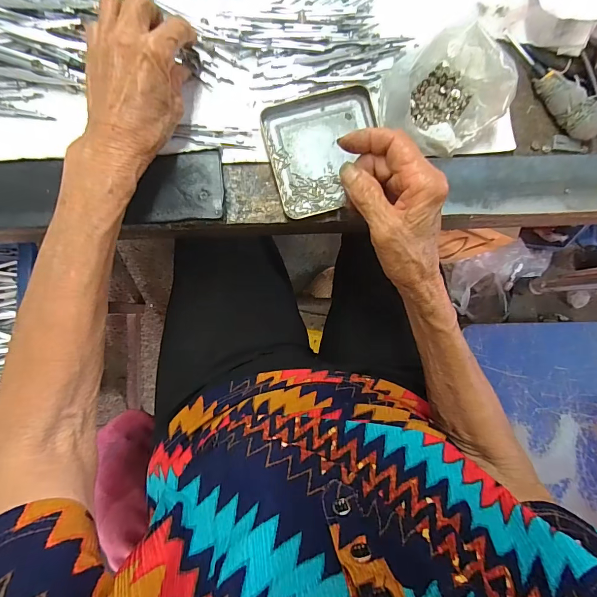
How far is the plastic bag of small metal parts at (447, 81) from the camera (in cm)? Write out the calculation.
Opposite edges: (380, 87), (517, 87)
Actual size ≈ 11.3 cm
Size in pixels = 517 - 380 = 137 px
Focal length ≈ 370 px
Depth = focal length × actual size / size in pixels = 370 × 11.3 / 137 = 30.5 cm
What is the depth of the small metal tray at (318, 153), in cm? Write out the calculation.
Opposite edges: (308, 96), (337, 209)
Actual size ≈ 10.1 cm
Size in pixels = √((337 - 308)² + (209 - 96)²) = 117 px
Depth = focal length × actual size / size in pixels = 370 × 10.1 / 117 = 31.9 cm
